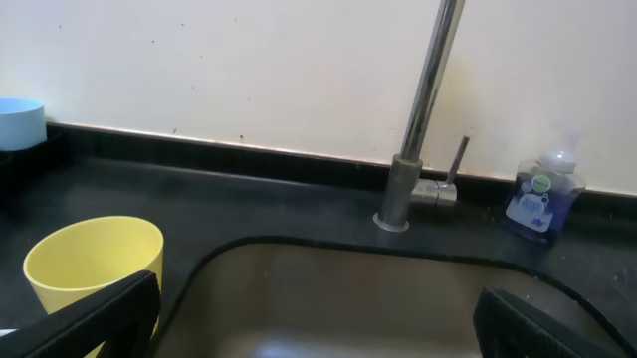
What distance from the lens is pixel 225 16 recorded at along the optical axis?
16.61 inches

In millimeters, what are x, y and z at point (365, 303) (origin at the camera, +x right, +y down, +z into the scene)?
(65, 161, 430)

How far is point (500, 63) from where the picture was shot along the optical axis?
0.458 metres

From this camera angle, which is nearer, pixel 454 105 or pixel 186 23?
pixel 186 23

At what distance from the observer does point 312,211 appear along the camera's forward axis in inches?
17.58

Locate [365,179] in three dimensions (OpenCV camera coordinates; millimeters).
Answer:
(76, -4, 507)

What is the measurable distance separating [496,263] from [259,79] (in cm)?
39.6

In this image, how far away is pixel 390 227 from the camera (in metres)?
0.435

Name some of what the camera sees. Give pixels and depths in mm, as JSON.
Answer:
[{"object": "tap", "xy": [426, 109], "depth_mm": 371}]

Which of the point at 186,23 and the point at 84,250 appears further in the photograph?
the point at 186,23

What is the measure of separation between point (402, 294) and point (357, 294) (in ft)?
0.193

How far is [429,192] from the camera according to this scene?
1.381 feet

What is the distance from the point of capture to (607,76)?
46.5cm

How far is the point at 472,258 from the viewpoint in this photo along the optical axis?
0.406 meters

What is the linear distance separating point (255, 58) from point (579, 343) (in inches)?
17.74

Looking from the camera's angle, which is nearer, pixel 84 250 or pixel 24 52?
pixel 84 250

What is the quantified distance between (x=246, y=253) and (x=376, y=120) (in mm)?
263

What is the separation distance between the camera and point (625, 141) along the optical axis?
0.506 meters
